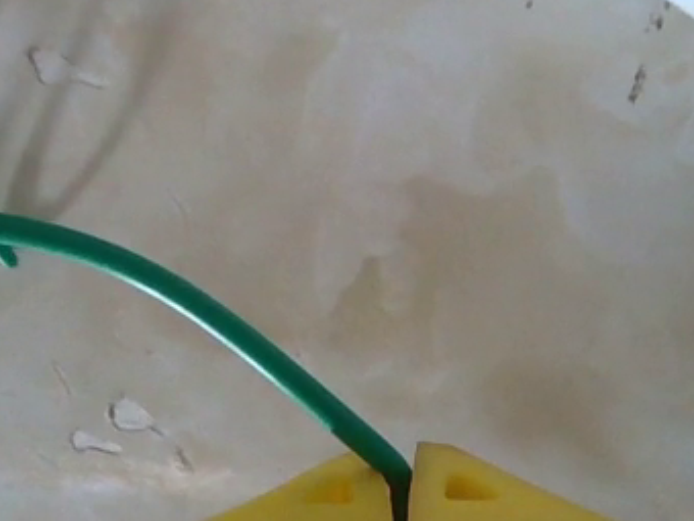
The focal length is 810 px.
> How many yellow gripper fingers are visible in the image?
Two yellow fingers
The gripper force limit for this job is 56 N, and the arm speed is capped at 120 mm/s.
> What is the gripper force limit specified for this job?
The gripper force limit is 56 N.
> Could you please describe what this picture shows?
A curved green strand, cable-like in appearance, extends from between two yellow gripper fingers across a mottled beige surface.
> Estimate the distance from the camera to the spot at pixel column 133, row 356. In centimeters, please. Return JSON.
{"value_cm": 16.8}
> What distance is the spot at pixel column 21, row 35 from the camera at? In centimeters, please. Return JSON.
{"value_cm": 16.1}
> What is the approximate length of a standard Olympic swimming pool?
50 metres
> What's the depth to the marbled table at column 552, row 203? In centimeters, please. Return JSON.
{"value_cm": 15.1}
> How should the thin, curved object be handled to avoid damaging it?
Grip gently and avoid sharp bending
